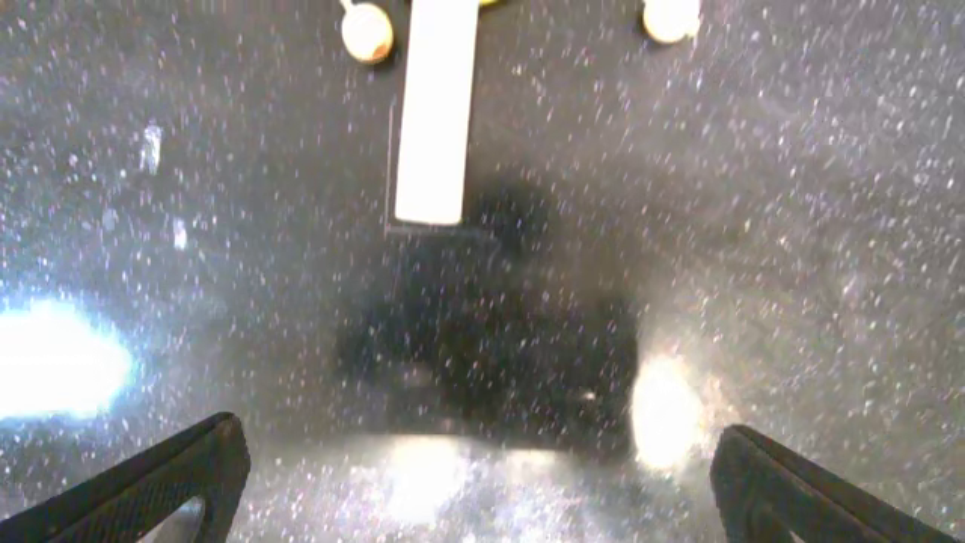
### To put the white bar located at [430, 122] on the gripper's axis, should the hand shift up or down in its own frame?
Up

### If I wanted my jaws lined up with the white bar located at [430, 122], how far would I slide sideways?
1.1 cm left

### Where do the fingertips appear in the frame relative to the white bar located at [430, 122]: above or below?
Below

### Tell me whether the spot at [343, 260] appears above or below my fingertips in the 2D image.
Above

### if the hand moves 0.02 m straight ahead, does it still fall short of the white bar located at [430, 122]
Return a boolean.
True

